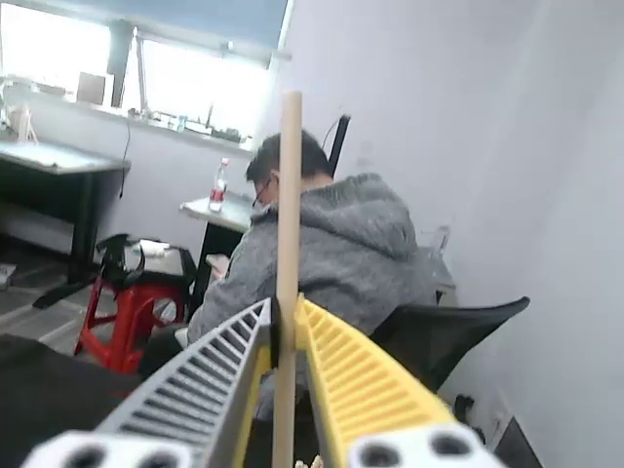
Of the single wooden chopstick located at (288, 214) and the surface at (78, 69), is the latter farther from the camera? yes
